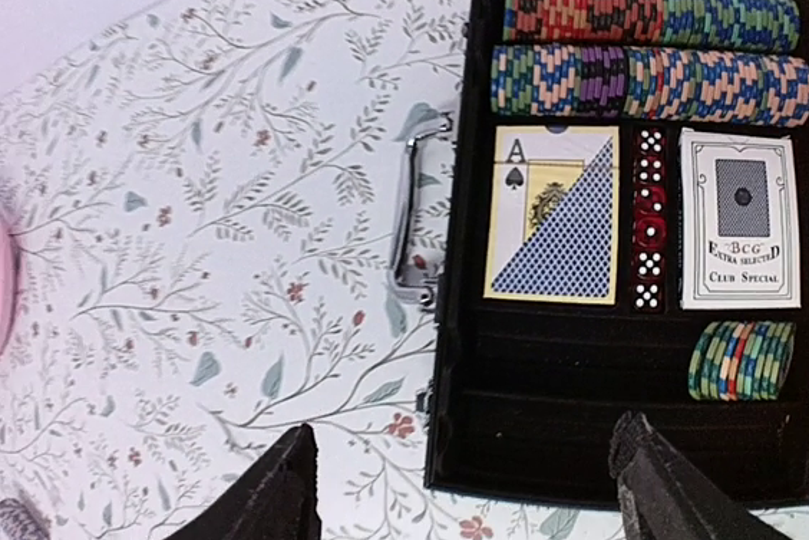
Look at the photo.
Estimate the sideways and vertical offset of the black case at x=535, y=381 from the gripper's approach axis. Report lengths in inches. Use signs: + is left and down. (-1.4, 3.6)
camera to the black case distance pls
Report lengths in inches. 9.0
